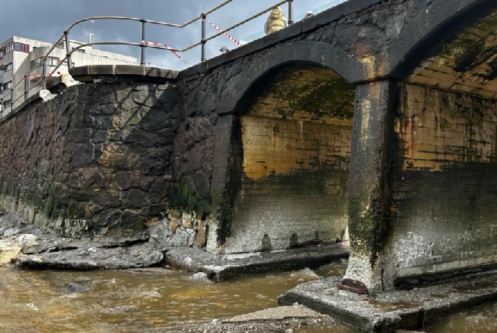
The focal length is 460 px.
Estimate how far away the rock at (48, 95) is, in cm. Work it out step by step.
Edges: (39, 95), (56, 95)
Real size ≈ 37.4 cm
Size in the image = 56 − 39 = 17 px
Depth = focal length × real size ÷ size in the image = 460 × 37.4 ÷ 17 = 1012.0 cm
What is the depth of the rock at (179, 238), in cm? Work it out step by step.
Edges: (170, 240), (189, 240)
Real size ≈ 31.0 cm
Size in the image = 189 − 170 = 19 px
Depth = focal length × real size ÷ size in the image = 460 × 31.0 ÷ 19 = 750.5 cm
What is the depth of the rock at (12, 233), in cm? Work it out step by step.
Edges: (2, 234), (20, 230)
Real size ≈ 34.6 cm
Size in the image = √((20 − 2)² + (234 − 230)²) = 18 px
Depth = focal length × real size ÷ size in the image = 460 × 34.6 ÷ 18 = 884.2 cm
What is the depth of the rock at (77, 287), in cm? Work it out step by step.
Edges: (65, 288), (89, 288)
Real size ≈ 27.7 cm
Size in the image = 89 − 65 = 24 px
Depth = focal length × real size ÷ size in the image = 460 × 27.7 ÷ 24 = 530.9 cm
